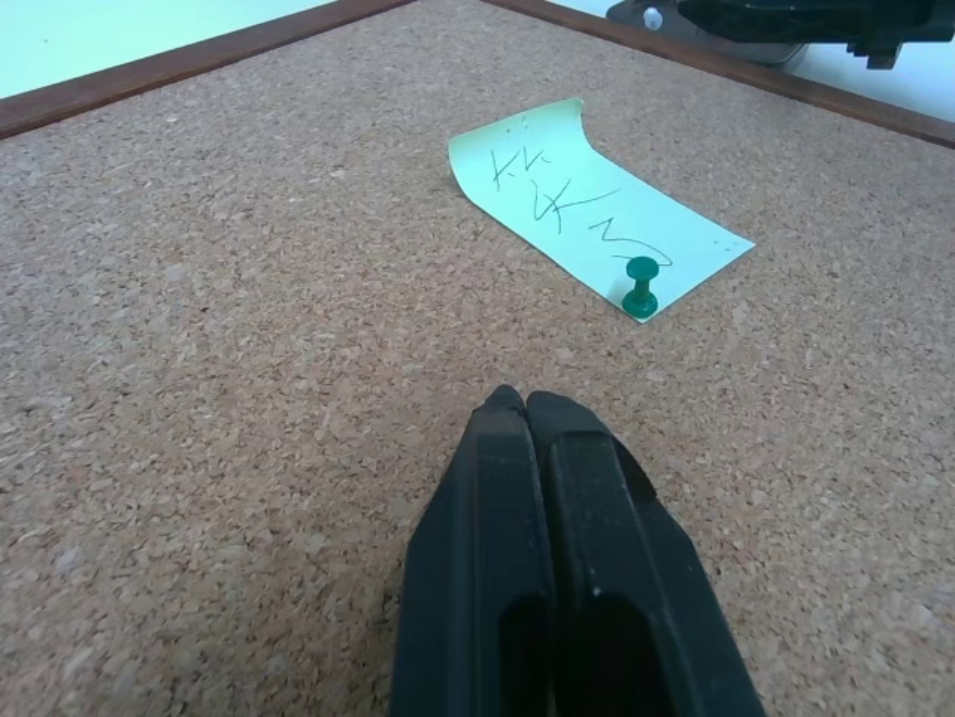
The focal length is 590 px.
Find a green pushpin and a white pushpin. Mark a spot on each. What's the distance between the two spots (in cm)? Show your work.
Green pushpin: pixel (642, 305), depth ≈ 13.3 cm
White pushpin: pixel (651, 23), depth ≈ 27.3 cm
Gap in the image plane ≈ 15.4 cm
Depth gap = 27.3 − 13.3 = 14.0 cm
Distance = √(gap in the image plane² + depth gap²) = √(15.4² + 14.0²) = 20.8 cm
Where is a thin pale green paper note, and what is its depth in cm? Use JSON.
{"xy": [528, 168], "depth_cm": 17.3}
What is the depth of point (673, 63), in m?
0.243
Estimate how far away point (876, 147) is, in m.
0.205
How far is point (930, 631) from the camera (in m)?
0.091
